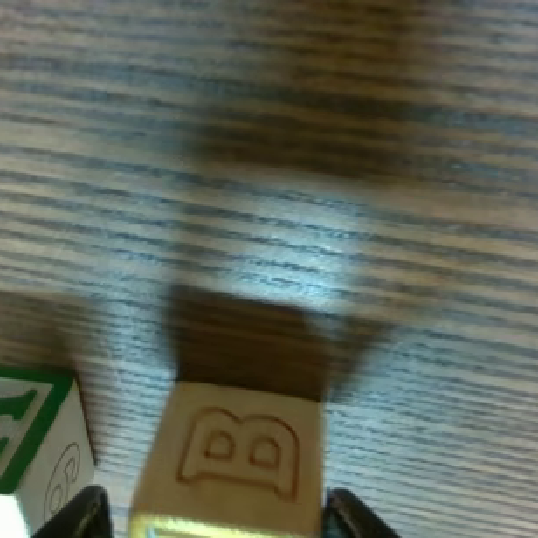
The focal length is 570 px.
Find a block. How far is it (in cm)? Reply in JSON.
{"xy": [224, 514], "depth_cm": 8.3}
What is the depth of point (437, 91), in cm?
7.4
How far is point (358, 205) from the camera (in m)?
0.085
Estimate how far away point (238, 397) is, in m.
0.104
